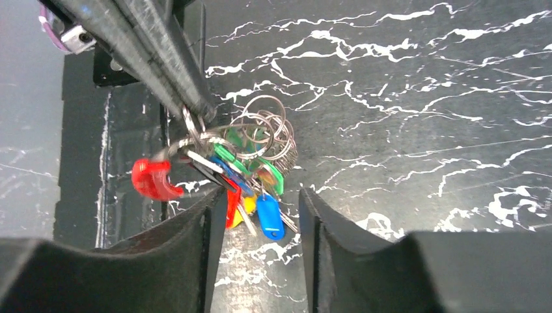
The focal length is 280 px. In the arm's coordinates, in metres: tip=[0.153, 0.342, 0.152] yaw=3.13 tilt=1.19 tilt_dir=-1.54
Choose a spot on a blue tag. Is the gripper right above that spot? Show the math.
Blue tag: at (267, 205)
Spot straight below the gripper: (278, 217)
Error right in the picture ~ -0.010 m
Error up in the picture ~ 0.011 m
Picture right, in the arm's axes = (cos(yaw), sin(yaw)) = (cos(3.13), sin(3.13)) = (-1.000, 0.012)
Picture up, in the arm's axes = (-sin(yaw), cos(yaw)) = (-0.012, -1.000)
Move = error right * picture right + error up * picture up = -0.010 * (-1.000, 0.012) + 0.011 * (-0.012, -1.000) = (0.010, -0.011) m
New position = tip + move = (0.153, 0.342) + (0.010, -0.011) = (0.163, 0.331) m
Length of the move = sqrt(0.010**2 + (-0.011)**2) = 0.015 m
Lined up (within 0.02 m)? 0.015 < 0.02, so yes
